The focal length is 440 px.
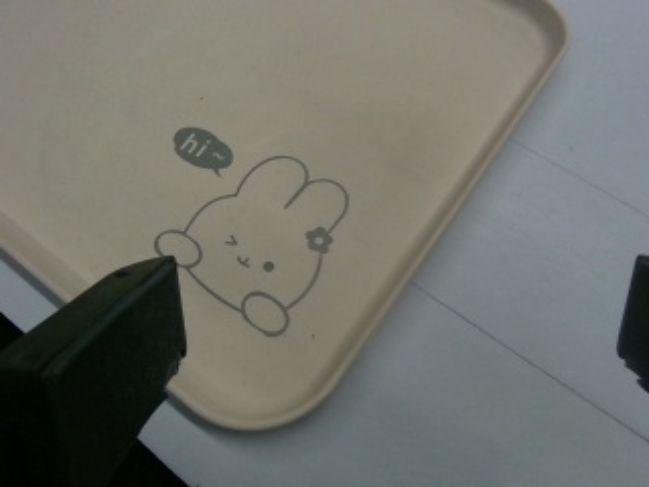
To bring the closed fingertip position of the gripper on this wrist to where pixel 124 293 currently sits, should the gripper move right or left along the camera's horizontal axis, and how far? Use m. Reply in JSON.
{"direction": "left", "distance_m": 0.051}

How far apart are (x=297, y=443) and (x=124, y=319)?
0.10m

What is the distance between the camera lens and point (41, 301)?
17.8 centimetres

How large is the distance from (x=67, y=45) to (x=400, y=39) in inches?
6.82

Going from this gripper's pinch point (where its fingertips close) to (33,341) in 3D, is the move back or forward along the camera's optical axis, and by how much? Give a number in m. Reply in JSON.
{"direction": "back", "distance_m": 0.048}

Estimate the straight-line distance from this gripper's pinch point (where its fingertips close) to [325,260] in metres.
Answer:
0.07

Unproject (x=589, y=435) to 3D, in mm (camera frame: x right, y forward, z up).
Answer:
(95, 151, -69)

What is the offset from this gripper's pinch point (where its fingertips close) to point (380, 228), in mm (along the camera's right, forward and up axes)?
(6, 76, 13)

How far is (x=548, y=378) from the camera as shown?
159 millimetres

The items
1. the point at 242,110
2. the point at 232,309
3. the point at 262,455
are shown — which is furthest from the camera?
the point at 242,110

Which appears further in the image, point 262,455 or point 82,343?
point 262,455

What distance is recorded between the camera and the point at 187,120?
214mm

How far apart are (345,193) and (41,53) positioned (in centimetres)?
17.6

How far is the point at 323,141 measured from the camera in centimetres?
20.6

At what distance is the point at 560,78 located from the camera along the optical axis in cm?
22.0

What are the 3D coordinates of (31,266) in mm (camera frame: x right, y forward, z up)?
(-111, 175, -9)

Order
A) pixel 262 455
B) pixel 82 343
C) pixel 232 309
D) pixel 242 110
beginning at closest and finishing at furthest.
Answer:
pixel 82 343, pixel 262 455, pixel 232 309, pixel 242 110

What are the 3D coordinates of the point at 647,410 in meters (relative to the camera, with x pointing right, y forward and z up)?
(0.120, 0.153, -0.062)

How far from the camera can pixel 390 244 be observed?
0.18m

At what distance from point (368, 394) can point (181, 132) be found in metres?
0.14

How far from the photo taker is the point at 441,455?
150 millimetres

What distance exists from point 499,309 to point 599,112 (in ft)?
0.40

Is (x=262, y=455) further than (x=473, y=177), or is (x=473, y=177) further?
(x=473, y=177)

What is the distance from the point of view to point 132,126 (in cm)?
21.4

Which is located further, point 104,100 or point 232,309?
point 104,100

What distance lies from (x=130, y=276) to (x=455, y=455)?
0.12 meters

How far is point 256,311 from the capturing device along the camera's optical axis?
174 mm
